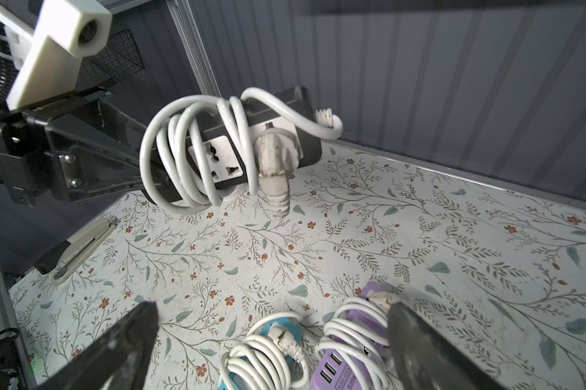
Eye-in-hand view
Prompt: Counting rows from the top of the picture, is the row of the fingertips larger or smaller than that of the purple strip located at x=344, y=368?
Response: smaller

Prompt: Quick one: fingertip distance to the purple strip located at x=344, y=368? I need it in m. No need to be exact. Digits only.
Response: 0.24

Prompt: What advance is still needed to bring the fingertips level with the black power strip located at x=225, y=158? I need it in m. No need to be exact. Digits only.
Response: 0.10

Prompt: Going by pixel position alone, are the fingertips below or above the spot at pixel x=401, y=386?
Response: above

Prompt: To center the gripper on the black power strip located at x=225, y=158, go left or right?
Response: left

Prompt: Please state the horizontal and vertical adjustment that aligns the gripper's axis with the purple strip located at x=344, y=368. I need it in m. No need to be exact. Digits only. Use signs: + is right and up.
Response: (0.08, -0.21)

